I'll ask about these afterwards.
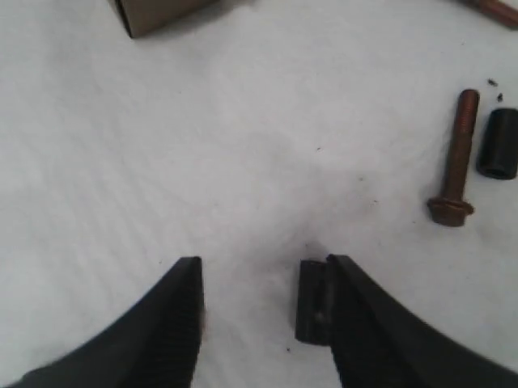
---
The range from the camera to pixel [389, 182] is 21 centimeters.
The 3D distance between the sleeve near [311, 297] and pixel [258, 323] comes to 3 centimeters.
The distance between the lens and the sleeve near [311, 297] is 18 centimeters.
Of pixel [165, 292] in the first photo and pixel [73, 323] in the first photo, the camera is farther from pixel [73, 323] in the first photo.
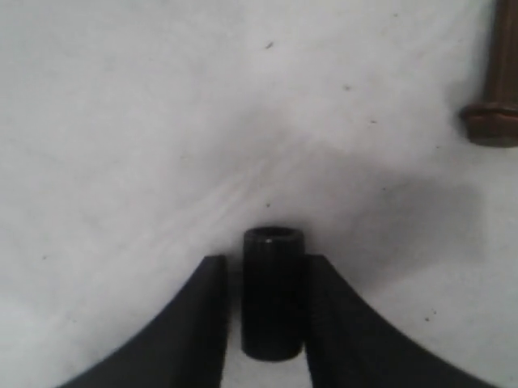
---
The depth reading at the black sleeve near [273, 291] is 11 centimeters.
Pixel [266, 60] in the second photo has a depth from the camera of 12 centimeters.
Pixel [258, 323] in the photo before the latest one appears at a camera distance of 19 centimeters.
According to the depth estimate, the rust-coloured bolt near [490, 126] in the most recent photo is 11 centimeters from the camera.
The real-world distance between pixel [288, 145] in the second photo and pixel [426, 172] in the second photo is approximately 5 centimeters.
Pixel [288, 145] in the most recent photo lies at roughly 12 centimeters from the camera.
